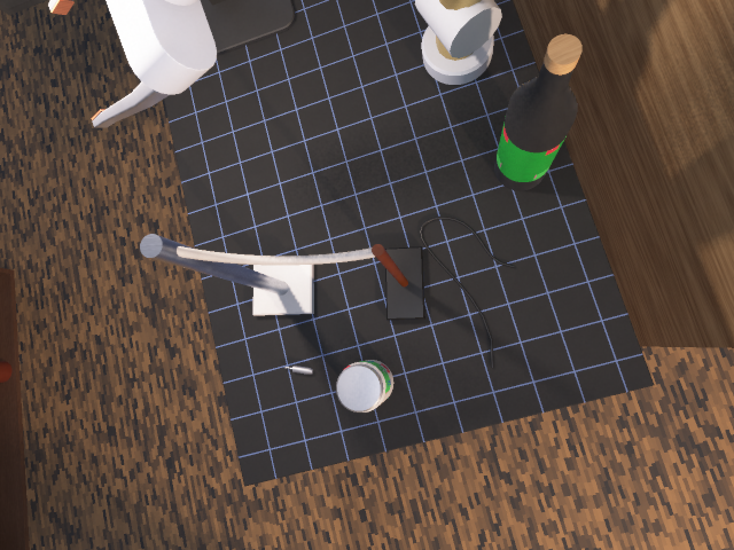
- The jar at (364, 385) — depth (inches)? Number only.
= 24.5
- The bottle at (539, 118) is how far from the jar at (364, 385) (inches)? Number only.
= 14.8
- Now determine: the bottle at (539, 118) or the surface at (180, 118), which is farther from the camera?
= surface at (180, 118)
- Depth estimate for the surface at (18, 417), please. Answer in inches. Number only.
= 61.9
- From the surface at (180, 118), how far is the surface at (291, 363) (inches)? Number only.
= 18.5
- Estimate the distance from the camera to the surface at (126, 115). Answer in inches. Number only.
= 16.5
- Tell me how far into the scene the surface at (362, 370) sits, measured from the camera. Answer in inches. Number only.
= 24.7
